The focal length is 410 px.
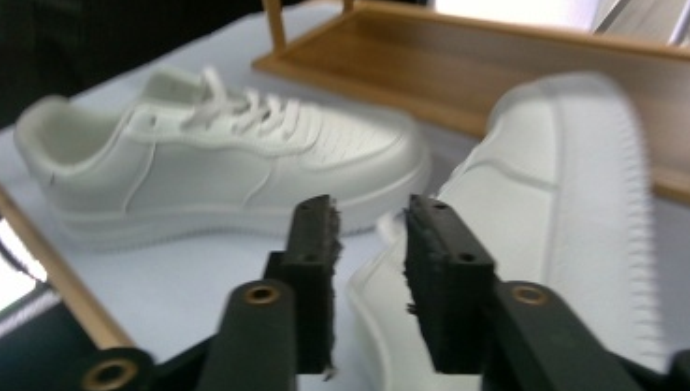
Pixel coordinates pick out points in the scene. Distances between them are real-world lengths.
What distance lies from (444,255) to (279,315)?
31 millimetres

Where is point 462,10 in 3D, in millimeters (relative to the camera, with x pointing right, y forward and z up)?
(559, 1959, 880)

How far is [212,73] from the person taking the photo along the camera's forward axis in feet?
0.887

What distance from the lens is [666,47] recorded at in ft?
1.347

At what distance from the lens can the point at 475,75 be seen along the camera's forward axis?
419 mm

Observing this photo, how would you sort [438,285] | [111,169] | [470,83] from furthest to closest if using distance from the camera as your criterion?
[470,83] > [111,169] > [438,285]

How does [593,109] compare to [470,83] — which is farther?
[470,83]

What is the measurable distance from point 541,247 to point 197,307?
20.4cm

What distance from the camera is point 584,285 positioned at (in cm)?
13.7

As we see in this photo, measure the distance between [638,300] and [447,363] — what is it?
0.093m

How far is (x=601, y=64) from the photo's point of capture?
16.00 inches

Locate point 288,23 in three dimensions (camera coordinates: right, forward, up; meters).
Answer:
(-0.082, 0.598, 0.252)

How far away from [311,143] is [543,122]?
0.132m

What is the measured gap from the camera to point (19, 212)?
1.125 feet

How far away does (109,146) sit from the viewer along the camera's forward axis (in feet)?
0.793

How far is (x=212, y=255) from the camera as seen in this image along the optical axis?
28.5 centimetres

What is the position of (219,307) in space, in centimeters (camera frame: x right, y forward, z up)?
(-7.9, 25.3, -7.1)

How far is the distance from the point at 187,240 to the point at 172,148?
85 millimetres

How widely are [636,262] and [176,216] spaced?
0.257 m

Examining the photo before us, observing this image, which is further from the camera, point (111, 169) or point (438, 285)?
point (111, 169)

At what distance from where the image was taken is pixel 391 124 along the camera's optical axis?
27.6cm

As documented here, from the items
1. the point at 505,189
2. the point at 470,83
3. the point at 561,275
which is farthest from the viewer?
the point at 470,83
